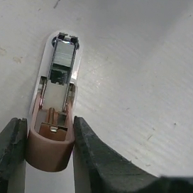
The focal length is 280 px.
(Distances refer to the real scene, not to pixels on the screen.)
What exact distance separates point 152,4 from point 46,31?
0.282 feet

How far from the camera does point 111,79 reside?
208 mm

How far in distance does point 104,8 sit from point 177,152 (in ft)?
0.39

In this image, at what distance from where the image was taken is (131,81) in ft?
0.69

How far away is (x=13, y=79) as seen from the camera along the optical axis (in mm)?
192

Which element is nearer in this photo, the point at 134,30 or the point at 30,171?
the point at 30,171

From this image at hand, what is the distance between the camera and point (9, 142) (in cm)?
10.1

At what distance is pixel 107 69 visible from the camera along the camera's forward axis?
0.682 ft

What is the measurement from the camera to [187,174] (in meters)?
0.21

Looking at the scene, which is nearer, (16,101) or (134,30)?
(16,101)

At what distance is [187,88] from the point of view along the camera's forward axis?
0.22m

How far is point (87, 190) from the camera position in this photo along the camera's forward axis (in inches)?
3.09

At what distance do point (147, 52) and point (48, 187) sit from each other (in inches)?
4.78

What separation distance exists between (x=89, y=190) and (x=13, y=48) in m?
0.15

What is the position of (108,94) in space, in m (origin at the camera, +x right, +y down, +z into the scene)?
(0.008, -0.001, 0.205)

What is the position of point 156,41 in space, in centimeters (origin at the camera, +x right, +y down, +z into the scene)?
(4.5, -4.2, 22.0)

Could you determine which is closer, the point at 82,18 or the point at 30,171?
the point at 30,171
